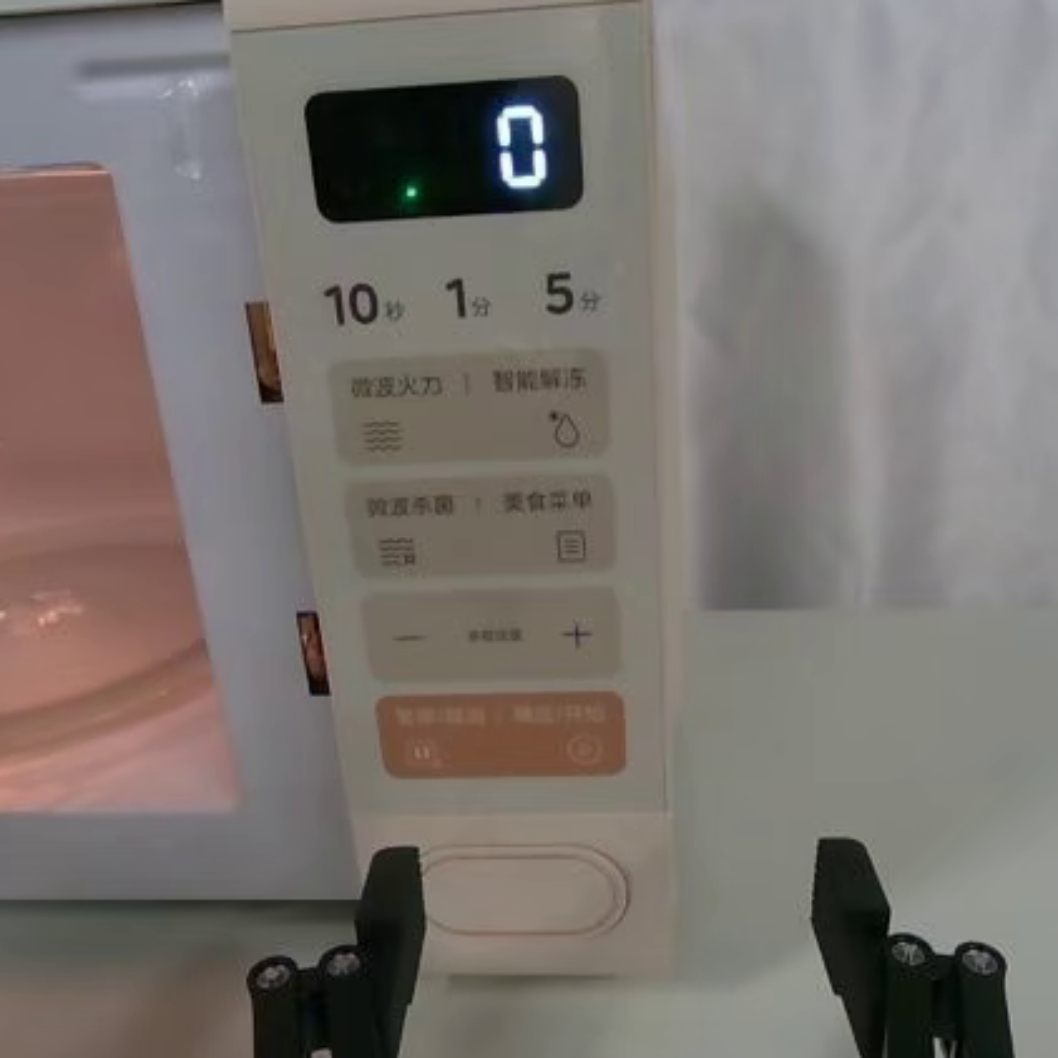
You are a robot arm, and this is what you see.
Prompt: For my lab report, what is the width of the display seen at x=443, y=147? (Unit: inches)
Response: 1.0 inches

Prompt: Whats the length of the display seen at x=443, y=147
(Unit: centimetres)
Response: 5.3 centimetres

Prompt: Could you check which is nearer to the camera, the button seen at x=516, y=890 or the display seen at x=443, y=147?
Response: the display

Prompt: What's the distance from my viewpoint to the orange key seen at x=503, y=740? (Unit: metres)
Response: 0.236 metres

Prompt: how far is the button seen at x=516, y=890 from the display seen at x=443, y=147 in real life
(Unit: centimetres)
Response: 17.7 centimetres

